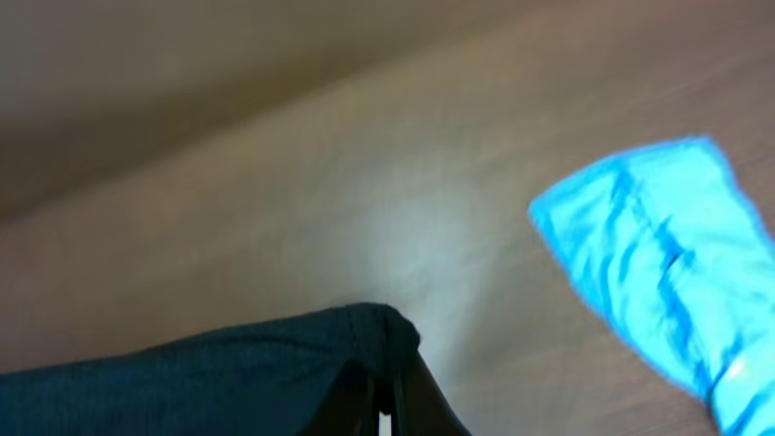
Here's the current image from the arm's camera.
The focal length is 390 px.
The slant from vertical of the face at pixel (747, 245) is 73°.
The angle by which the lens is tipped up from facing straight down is 15°.
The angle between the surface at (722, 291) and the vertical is 78°.
